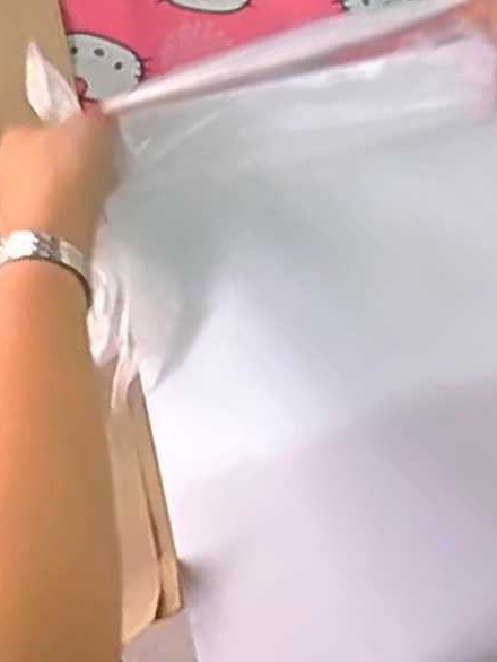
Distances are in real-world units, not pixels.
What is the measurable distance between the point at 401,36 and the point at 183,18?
0.856 feet

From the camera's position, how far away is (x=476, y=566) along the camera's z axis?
557mm

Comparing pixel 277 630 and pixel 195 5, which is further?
pixel 195 5

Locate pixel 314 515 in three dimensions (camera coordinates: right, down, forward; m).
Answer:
(0.041, 0.114, 0.559)

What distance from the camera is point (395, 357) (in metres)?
0.56

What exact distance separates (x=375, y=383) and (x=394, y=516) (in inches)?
3.29

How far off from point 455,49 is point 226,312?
0.693ft

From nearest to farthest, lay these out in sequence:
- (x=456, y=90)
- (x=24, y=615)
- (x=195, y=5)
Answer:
(x=24, y=615) < (x=456, y=90) < (x=195, y=5)

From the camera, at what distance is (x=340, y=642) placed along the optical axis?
545mm

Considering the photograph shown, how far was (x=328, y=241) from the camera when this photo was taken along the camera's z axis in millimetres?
551

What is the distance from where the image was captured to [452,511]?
56.3 centimetres

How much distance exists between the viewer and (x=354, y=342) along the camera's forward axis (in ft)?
1.85

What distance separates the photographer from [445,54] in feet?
1.69

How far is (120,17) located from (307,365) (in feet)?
1.15

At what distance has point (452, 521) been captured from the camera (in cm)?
56.3

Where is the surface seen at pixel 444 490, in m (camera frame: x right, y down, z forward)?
(0.123, 0.099, 0.564)

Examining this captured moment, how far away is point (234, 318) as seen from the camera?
1.811ft

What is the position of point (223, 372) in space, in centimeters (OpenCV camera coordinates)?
(-1.6, 2.5, 55.4)

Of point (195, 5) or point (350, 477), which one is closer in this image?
point (350, 477)

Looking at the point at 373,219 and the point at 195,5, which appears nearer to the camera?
the point at 373,219

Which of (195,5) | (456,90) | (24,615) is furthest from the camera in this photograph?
(195,5)

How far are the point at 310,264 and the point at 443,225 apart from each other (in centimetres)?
8.6

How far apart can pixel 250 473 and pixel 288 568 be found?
0.201 feet
